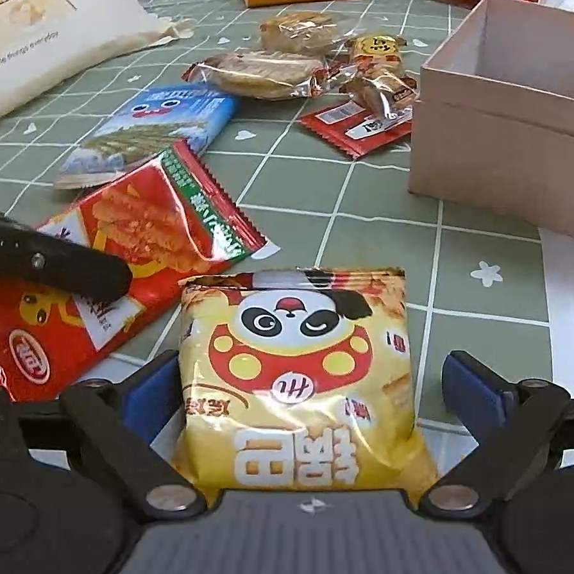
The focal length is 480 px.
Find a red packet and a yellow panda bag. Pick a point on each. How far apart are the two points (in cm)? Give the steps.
Red packet: pixel (27, 338), depth: about 15.0 cm
Yellow panda bag: pixel (294, 365), depth: about 11.9 cm
Difference in the image plane: about 9.9 cm
Depth difference = 15.0 - 11.9 = 3.1 cm
Distance = sqrt(difference in the image plane^2 + depth difference^2) = sqrt(9.9^2 + 3.1^2) = 10.4 cm
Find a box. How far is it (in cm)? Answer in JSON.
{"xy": [505, 136], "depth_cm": 19.2}
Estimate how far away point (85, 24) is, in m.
0.408
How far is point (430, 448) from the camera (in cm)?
13.3
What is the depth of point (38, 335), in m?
0.152
